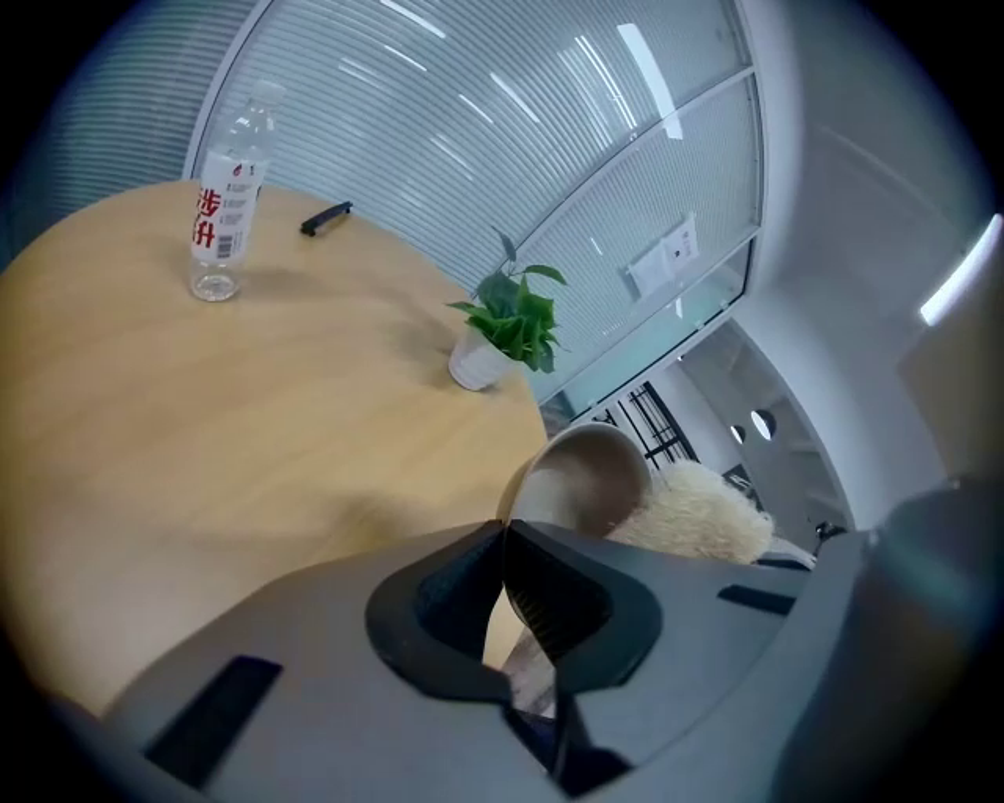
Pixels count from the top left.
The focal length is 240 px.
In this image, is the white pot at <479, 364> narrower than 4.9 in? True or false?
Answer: true
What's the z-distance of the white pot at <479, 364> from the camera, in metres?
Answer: 0.353 m
